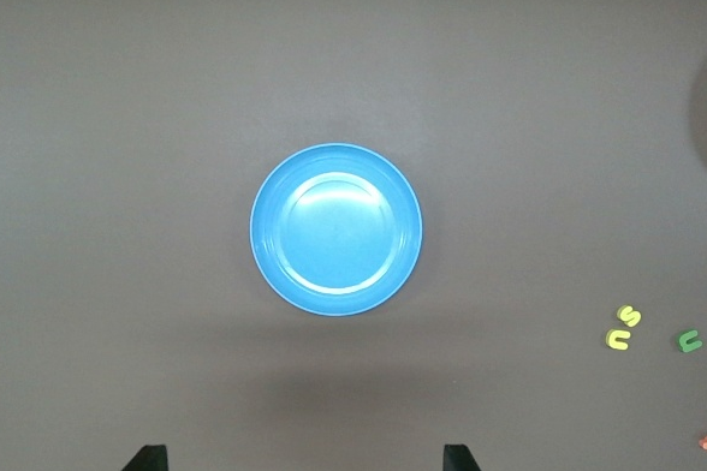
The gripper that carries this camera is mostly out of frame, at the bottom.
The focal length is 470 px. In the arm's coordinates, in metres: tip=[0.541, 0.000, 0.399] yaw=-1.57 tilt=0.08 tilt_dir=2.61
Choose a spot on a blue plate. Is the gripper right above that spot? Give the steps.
Blue plate: pixel (337, 214)
Spot straight below the gripper: (341, 279)
Offset right in the image: about -0.004 m
Offset up in the image: about 0.077 m
Image right, in the arm's axes = (cos(yaw), sin(yaw)) = (cos(-1.57), sin(-1.57)) = (0.001, -1.000)
Image up, in the arm's axes = (-sin(yaw), cos(yaw)) = (1.000, 0.001)
Move = offset right * image right + offset up * image up = -0.004 * (0.001, -1.000) + 0.077 * (1.000, 0.001) = (0.077, 0.004) m
Target = tip + move = (0.541, 0.000) + (0.077, 0.004) = (0.618, 0.004) m
Distance to move = sqrt(0.077^2 + 0.004^2) = 0.077 m
Lined up (within 0.02 m)? 0.077 >= 0.02, so no
